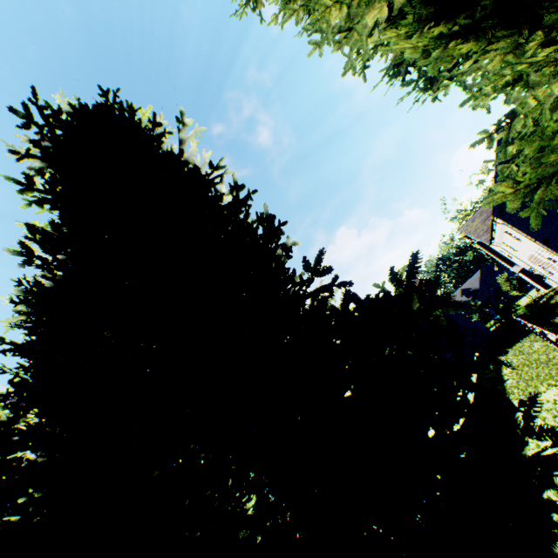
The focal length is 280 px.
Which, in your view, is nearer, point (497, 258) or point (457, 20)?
point (457, 20)

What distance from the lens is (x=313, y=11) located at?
4668 mm

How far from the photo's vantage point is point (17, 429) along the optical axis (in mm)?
6086

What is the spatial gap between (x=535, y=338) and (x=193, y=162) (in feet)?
61.5

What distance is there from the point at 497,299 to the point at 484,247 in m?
48.7

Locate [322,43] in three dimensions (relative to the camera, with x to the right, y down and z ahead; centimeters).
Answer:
(74, -405, 479)

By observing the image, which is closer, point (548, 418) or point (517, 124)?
point (517, 124)

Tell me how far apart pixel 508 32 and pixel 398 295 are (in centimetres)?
338

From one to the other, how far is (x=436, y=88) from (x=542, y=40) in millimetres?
2090

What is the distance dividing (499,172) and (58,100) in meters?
9.69

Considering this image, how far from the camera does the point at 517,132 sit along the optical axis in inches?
170

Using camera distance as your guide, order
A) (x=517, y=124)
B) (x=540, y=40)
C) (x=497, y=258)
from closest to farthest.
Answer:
(x=540, y=40) < (x=517, y=124) < (x=497, y=258)

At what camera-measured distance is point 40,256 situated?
3.80 m

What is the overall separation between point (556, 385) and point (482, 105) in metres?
8.69

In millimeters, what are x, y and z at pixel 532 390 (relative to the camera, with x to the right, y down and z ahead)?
(8128, 3567, 8953)

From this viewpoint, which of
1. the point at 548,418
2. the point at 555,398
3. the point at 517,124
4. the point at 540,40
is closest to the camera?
the point at 540,40

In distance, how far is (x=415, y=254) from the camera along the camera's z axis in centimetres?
259

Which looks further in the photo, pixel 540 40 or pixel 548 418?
pixel 548 418

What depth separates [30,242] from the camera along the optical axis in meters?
4.43

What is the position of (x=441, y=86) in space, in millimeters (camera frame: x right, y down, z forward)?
(2370, -2802, 4066)

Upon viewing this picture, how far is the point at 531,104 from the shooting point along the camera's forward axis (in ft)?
11.5

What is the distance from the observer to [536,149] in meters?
3.15

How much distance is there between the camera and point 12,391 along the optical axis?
6.29 meters
